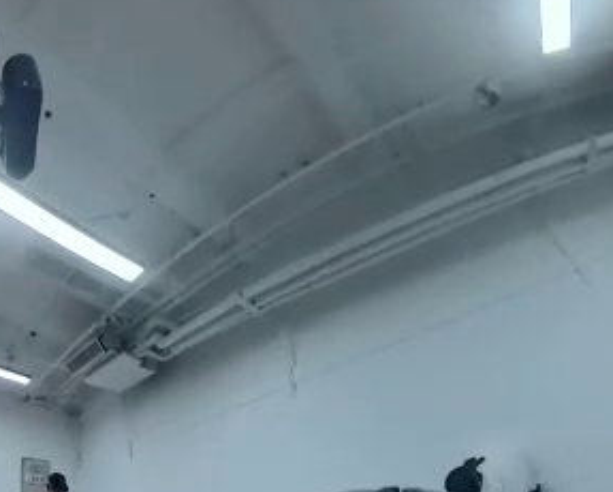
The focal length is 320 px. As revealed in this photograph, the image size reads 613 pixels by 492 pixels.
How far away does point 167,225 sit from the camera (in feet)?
10.633

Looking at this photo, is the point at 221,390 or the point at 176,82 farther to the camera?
the point at 221,390

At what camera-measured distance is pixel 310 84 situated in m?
2.587

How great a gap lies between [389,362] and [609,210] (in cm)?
222.9

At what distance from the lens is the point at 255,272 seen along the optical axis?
11.061 ft

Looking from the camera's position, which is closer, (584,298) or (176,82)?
(584,298)

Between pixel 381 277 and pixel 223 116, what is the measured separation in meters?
1.844

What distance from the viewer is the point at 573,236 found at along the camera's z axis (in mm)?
1983

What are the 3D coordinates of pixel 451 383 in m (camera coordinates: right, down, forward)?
(0.969, 0.926, 1.890)

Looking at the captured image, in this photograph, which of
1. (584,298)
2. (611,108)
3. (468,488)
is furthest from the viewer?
(611,108)

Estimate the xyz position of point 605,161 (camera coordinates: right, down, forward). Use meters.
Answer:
(2.134, -0.793, 1.790)

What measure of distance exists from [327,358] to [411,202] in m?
1.621

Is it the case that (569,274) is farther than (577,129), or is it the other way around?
(577,129)

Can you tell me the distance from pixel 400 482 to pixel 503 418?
2.737 feet

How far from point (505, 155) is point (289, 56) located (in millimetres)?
1997

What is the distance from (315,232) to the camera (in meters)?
3.237

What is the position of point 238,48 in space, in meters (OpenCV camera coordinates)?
(-0.540, -1.426, 2.347)

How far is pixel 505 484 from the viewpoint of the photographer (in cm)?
124.7

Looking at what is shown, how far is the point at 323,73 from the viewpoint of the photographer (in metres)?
2.535

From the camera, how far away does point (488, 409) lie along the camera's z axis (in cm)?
165.1

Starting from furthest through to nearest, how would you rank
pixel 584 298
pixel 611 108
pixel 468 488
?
pixel 611 108, pixel 584 298, pixel 468 488

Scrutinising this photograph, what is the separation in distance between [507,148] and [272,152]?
2.112 m

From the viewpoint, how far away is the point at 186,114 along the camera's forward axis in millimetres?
2605
